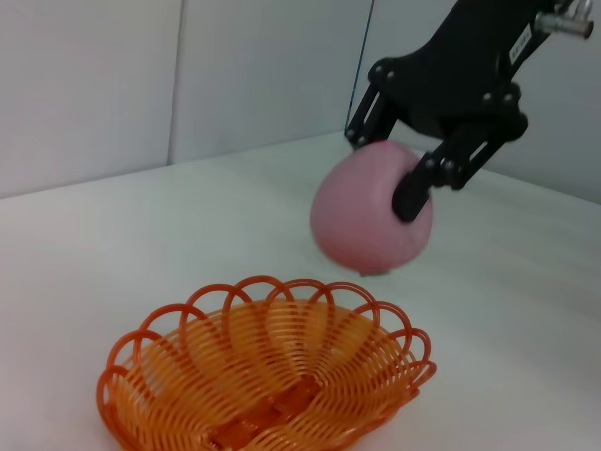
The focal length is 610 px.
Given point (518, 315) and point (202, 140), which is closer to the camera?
point (518, 315)

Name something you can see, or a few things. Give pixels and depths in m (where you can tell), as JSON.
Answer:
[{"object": "peach", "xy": [365, 223]}, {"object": "pale wall", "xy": [131, 78], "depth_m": 0.541}]

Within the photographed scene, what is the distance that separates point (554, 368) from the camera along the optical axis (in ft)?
1.276

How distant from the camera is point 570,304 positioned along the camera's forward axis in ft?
1.581

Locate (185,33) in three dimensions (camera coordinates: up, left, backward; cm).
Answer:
(18.1, 10.8, -57.6)

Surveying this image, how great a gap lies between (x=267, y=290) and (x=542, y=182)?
20.90 inches

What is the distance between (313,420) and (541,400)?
0.146m

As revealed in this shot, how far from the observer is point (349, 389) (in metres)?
0.315

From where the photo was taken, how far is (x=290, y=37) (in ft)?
2.343

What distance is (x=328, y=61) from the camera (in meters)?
0.805

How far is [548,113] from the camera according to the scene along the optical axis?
784 millimetres

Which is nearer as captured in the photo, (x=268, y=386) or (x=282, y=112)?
(x=268, y=386)

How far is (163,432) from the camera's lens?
0.874ft

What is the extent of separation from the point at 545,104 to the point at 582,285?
13.37 inches

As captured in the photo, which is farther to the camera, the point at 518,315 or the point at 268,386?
the point at 518,315

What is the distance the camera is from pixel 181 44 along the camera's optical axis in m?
0.575

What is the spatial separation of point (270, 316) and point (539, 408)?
160 millimetres

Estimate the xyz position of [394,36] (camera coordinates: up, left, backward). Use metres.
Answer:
(0.262, -0.130, -0.850)
